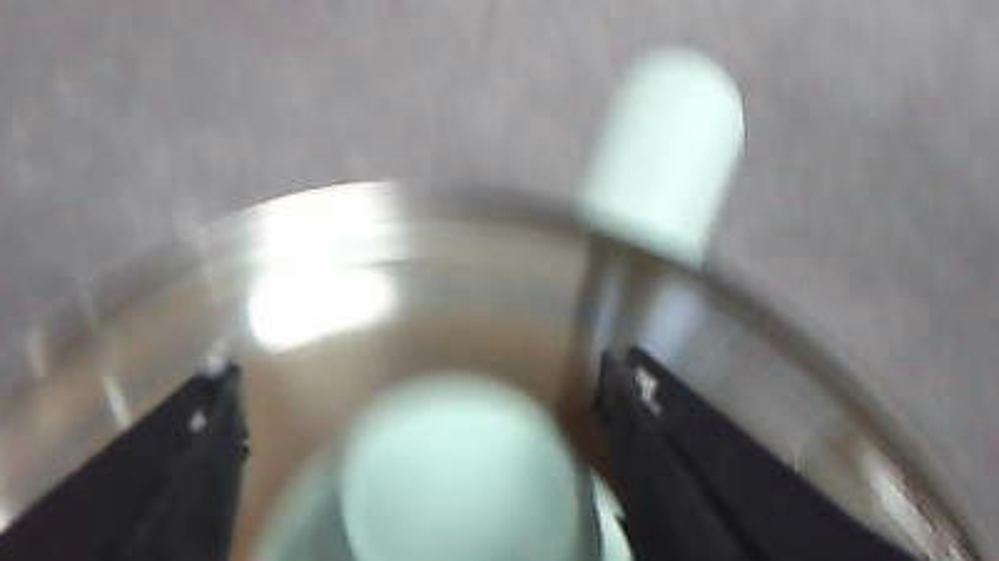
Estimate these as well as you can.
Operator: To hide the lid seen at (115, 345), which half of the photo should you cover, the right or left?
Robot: left
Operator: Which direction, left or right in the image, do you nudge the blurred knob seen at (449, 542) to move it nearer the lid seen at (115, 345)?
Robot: left
